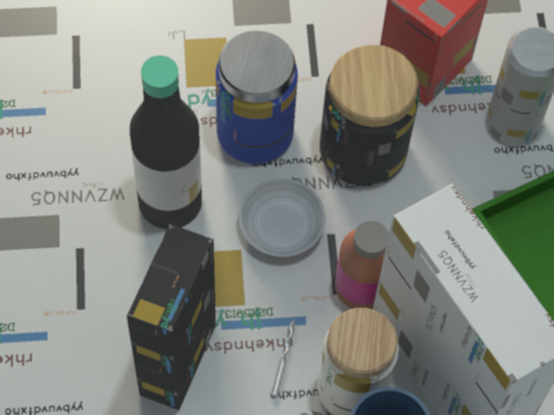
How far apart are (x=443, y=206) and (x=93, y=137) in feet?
1.325

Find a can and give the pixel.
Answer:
[523, 87]

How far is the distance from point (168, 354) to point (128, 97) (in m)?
0.347

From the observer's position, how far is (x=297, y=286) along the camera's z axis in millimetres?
1386

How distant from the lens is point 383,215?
1.420m

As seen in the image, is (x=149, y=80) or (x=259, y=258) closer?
(x=149, y=80)

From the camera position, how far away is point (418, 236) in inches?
46.53

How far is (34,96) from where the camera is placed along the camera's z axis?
4.816 ft

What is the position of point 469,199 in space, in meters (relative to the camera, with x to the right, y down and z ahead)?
(0.181, -0.008, 1.430)

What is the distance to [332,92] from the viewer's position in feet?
4.373

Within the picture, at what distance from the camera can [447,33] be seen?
1367 mm

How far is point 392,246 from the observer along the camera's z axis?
1.227 meters

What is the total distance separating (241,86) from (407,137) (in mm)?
162

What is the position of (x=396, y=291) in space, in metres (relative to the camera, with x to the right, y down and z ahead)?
(0.100, 0.071, 1.274)

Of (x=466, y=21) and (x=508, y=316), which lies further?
(x=466, y=21)

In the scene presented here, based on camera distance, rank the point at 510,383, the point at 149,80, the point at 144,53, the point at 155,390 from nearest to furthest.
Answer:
the point at 510,383
the point at 149,80
the point at 155,390
the point at 144,53

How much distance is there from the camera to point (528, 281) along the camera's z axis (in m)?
1.391

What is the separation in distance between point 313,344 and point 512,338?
0.855 feet
